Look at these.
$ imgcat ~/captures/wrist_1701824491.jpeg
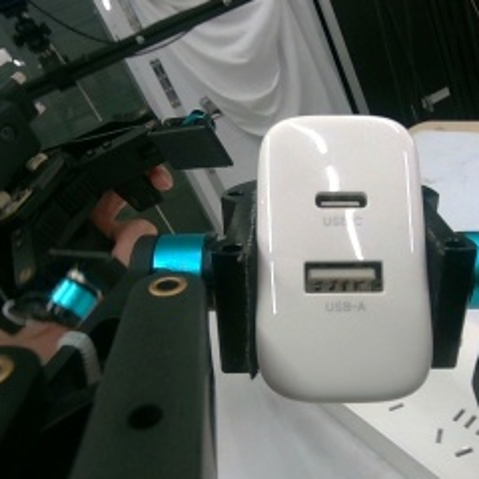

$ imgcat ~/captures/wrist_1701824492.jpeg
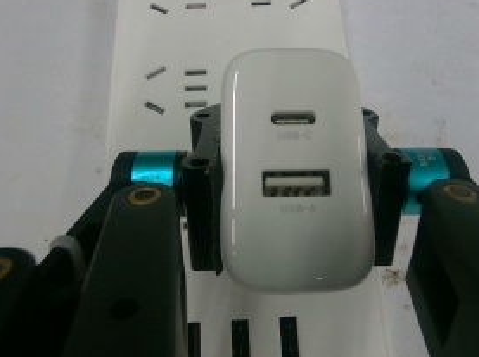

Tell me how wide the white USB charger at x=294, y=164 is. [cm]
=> 3.2 centimeters
